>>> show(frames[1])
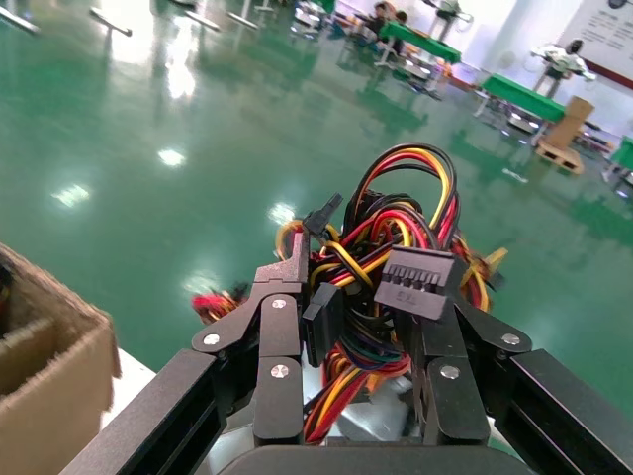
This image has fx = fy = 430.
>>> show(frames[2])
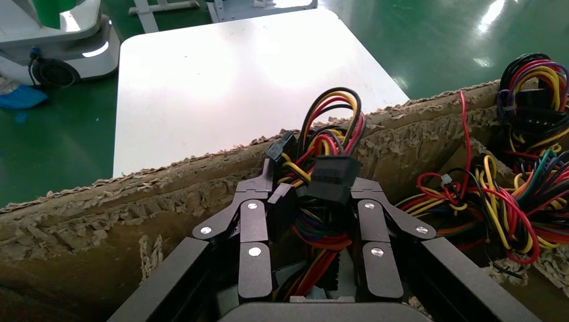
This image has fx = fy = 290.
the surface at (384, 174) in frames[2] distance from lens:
0.21 m
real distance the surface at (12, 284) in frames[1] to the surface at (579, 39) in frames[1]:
7.15 m
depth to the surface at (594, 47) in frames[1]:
5.77 m
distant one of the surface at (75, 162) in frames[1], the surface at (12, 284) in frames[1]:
the surface at (75, 162) in frames[1]
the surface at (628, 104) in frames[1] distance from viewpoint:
5.95 m
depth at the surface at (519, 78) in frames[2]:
0.18 m
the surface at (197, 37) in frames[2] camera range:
0.75 m
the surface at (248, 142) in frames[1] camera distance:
2.74 m
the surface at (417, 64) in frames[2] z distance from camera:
1.67 m
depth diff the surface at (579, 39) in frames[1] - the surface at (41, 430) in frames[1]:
5.42 m
